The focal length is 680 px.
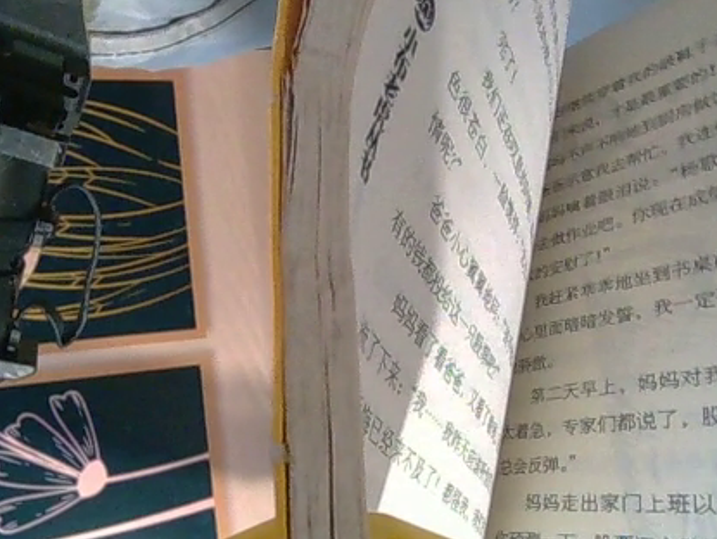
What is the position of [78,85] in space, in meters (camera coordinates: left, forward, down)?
(0.102, 0.244, -0.067)

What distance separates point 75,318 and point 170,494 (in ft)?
0.755

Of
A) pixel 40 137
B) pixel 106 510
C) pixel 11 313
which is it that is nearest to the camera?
pixel 40 137

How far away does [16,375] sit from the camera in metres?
0.296

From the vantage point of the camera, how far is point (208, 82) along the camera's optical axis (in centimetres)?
85.1

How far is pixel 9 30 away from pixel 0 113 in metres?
0.028

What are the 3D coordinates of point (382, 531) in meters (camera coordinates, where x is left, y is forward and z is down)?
(-0.003, 0.082, 0.032)

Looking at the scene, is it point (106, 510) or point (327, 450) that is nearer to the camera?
point (327, 450)

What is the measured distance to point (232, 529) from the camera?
787 millimetres

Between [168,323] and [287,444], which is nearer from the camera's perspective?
[287,444]

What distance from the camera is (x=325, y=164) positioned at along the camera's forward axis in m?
0.074

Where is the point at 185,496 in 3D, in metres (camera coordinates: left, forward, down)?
(0.201, 0.771, 0.265)

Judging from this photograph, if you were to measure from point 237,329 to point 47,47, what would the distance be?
0.606 m

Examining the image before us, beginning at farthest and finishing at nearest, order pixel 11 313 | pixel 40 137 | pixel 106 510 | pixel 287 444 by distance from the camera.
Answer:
pixel 106 510, pixel 11 313, pixel 40 137, pixel 287 444

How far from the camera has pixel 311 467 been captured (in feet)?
0.211

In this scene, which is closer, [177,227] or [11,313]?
[11,313]

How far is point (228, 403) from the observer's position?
80.5 centimetres

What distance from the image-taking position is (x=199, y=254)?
2.680 feet

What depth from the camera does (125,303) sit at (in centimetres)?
77.7

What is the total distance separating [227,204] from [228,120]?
0.108 m

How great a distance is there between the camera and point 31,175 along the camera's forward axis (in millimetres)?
253

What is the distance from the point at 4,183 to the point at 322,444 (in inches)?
8.84

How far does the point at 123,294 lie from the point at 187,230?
108mm
